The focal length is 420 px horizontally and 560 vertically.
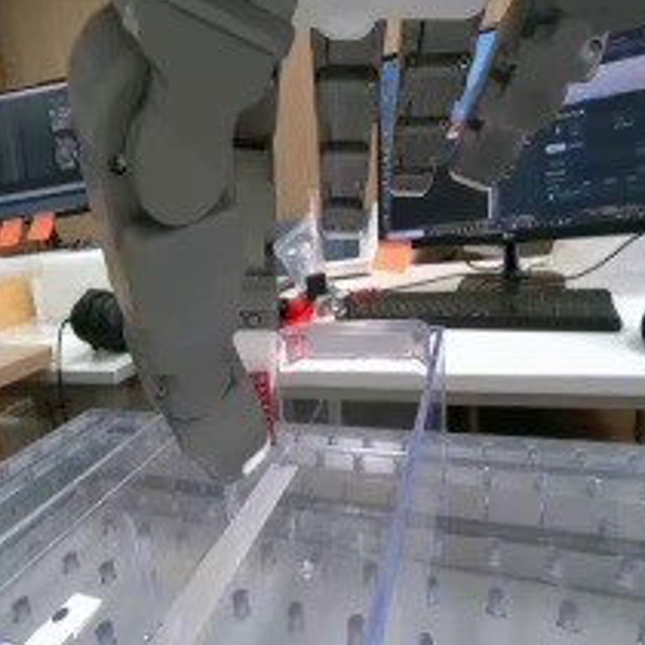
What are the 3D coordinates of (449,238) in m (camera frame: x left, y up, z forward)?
(-0.271, 0.136, 0.898)

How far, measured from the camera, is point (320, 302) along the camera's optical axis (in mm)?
944

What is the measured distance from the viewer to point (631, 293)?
2.475 feet

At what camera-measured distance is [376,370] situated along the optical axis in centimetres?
24.4

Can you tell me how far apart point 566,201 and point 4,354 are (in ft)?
3.59

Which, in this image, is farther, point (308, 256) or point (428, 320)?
point (308, 256)

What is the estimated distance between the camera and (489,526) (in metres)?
0.20

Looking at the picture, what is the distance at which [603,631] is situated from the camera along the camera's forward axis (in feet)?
0.49

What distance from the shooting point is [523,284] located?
84.5cm

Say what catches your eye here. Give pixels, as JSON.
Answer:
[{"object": "pcb board", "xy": [262, 400]}, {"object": "container", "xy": [406, 480]}]

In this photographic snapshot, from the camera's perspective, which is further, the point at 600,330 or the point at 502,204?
the point at 502,204

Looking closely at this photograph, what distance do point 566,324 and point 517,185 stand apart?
290mm

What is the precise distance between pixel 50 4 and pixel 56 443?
389.9cm

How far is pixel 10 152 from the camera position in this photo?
1.40 metres

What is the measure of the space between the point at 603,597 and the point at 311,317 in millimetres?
708

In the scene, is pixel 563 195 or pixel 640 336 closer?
pixel 640 336

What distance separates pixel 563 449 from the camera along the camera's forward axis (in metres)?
0.24

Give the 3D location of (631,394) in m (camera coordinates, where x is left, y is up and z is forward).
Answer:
(-0.348, -0.061, 0.471)
